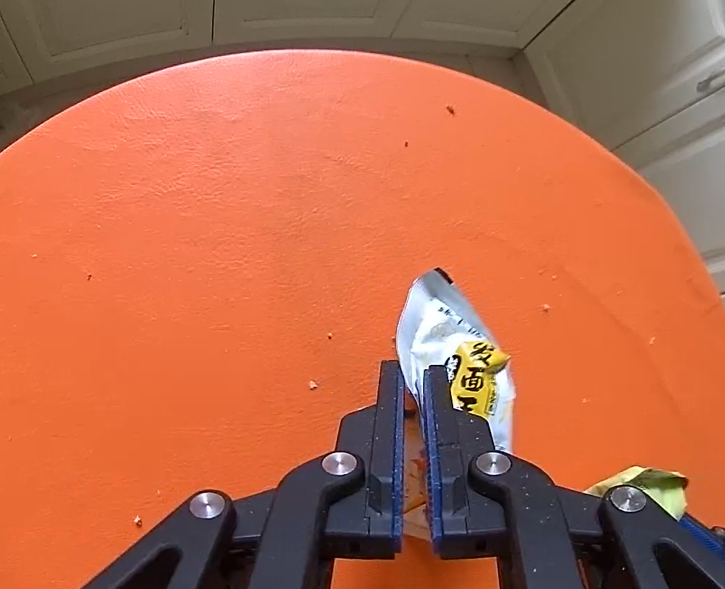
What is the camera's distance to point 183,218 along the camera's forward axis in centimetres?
13.4

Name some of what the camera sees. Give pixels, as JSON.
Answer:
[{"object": "silver-and-white snack wrapper", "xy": [455, 358]}]

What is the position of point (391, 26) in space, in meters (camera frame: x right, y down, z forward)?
(0.050, -0.585, 0.824)

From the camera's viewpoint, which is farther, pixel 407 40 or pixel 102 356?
pixel 407 40

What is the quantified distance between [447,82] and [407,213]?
6.9 centimetres

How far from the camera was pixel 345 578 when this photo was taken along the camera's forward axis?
0.13 m

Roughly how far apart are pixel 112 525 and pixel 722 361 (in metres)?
0.34

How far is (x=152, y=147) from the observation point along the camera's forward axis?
13.3 centimetres

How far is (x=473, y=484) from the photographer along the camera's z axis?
0.250 feet

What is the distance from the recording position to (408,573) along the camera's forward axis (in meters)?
0.14

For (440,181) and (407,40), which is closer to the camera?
(440,181)

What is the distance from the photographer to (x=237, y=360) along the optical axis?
134mm

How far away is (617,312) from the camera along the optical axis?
187 millimetres

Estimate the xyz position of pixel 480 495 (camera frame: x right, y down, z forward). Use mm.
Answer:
(21, 39, 75)

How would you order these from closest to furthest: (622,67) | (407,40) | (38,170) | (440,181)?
(38,170)
(440,181)
(622,67)
(407,40)

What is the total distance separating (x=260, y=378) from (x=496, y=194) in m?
0.12

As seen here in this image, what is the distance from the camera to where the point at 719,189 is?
1.974 ft

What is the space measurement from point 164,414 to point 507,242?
0.473ft
